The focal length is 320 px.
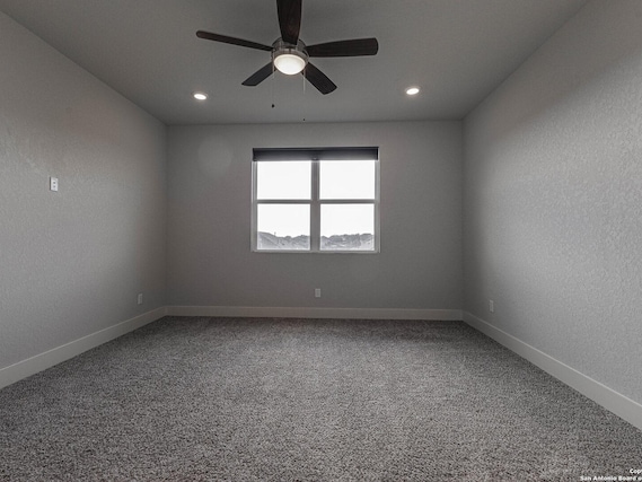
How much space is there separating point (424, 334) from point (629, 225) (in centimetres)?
207

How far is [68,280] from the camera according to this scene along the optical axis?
272cm

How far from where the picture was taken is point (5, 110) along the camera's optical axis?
7.18 feet

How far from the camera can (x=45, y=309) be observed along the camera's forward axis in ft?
8.22

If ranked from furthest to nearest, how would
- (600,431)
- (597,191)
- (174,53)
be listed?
(174,53) > (597,191) > (600,431)

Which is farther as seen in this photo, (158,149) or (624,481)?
(158,149)

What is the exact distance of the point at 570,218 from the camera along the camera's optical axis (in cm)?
226

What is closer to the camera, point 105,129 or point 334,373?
point 334,373

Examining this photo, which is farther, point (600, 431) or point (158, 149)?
point (158, 149)

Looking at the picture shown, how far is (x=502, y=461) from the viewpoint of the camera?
147 cm

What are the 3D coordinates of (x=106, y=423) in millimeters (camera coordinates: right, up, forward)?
(-1158, -985, 1711)

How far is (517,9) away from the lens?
2157 mm

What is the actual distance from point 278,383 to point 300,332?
1285mm

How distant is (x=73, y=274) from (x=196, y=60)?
215cm

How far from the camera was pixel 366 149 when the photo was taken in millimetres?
4186

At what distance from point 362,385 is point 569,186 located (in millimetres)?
1998

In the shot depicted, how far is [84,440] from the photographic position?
1559 millimetres

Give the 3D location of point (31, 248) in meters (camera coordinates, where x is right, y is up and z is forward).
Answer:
(-2.19, -0.06, 2.38)

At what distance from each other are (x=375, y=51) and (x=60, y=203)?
276 cm

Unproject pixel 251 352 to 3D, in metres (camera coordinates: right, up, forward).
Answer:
(-0.63, -1.01, 2.88)

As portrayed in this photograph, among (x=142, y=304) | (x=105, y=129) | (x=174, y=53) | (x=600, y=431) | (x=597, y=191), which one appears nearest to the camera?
(x=600, y=431)

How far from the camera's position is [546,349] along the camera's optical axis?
249 cm

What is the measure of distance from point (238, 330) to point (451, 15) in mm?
3430
